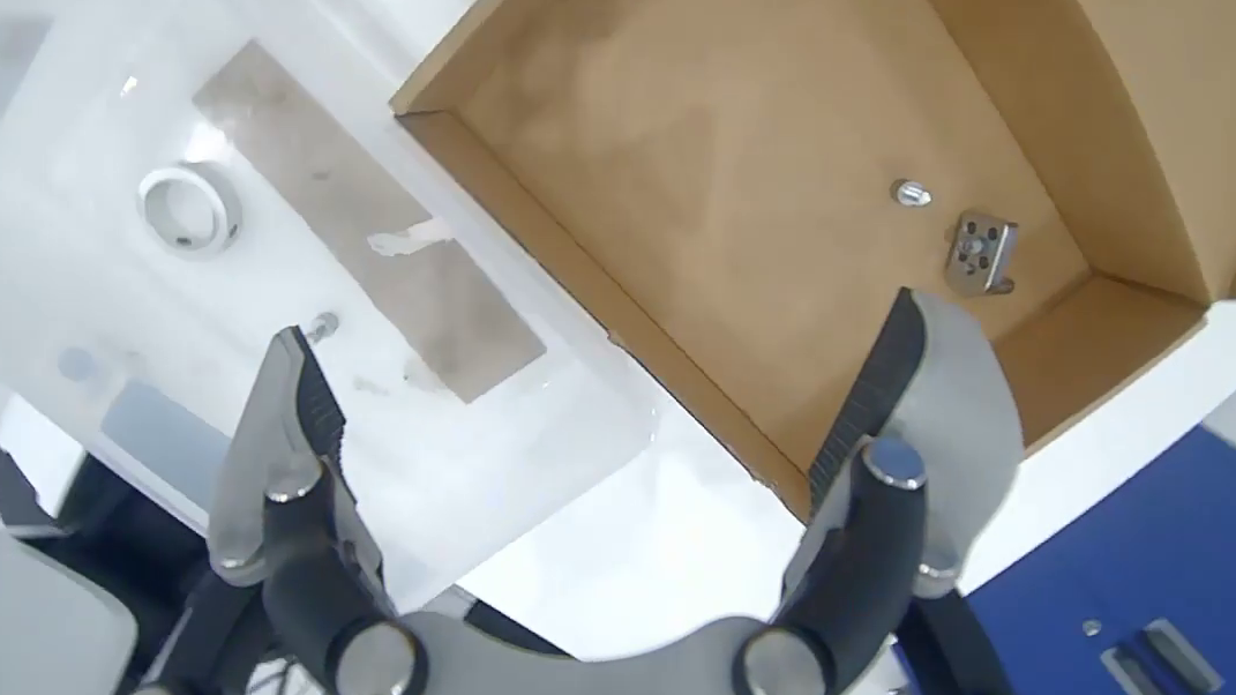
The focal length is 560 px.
Query: Of the small disc located at [74, 365] and the small screw located at [322, 322], which lies nearer to the camera?
Result: The small disc.
Query: How long is the square metal plate located at [983, 253], as best you can tell? No need to be exact. Don't use digits.
Result: Forty-two millimetres.
Query: Looking at this photo, what's the depth of the small bolt located at [914, 194]? No need to be exact. Don't use digits.
Result: Two hundred eighty-one millimetres.
